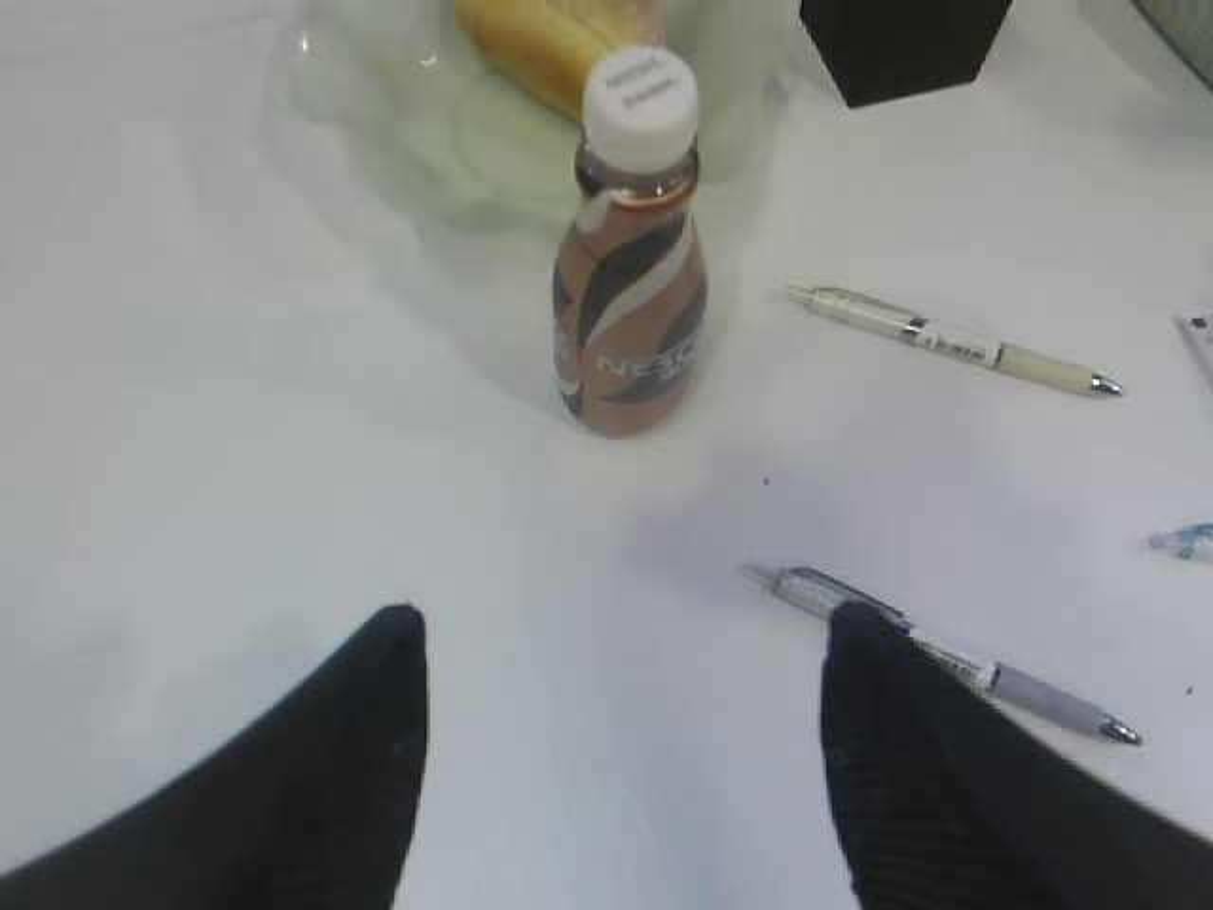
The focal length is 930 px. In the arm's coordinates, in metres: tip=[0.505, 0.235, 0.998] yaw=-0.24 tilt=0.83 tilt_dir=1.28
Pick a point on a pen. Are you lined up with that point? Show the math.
Pen: pixel (986, 672)
Spot straight below the gripper: (583, 808)
Offset right in the picture ≈ 0.146 m
Offset up in the picture ≈ 0.047 m
Picture right, in the arm's axes = (cos(yaw), sin(yaw)) = (cos(-0.24), sin(-0.24)) = (0.971, -0.238)
Picture up, in the arm's axes = (-sin(yaw), cos(yaw)) = (0.238, 0.971)
Move = offset right × picture right + offset up × picture up = 0.146 × (0.971, -0.238) + 0.047 × (0.238, 0.971) = (0.153, 0.011) m
Goal = tip + move = (0.505, 0.235) + (0.153, 0.011) = (0.658, 0.246) m
Length of the move = √(0.153² + 0.011²) = 0.153 m
Lined up (within 0.02 m)? 0.153 ≥ 0.02, so no
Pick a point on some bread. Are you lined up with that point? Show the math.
Bread: pixel (541, 42)
Spot straight below the gripper: (583, 808)
Offset right in the picture ≈ -0.026 m
Offset up in the picture ≈ 0.316 m
Picture right, in the arm's axes = (cos(yaw), sin(yaw)) = (cos(-0.24), sin(-0.24)) = (0.971, -0.238)
Picture up, in the arm's axes = (-sin(yaw), cos(yaw)) = (0.238, 0.971)
Move = offset right × picture right + offset up × picture up = -0.026 × (0.971, -0.238) + 0.316 × (0.238, 0.971) = (0.050, 0.313) m
Goal = tip + move = (0.505, 0.235) + (0.050, 0.313) = (0.555, 0.548) m
Length of the move = √(0.050² + 0.313²) = 0.317 m
Lined up (within 0.02 m)? 0.317 ≥ 0.02, so no
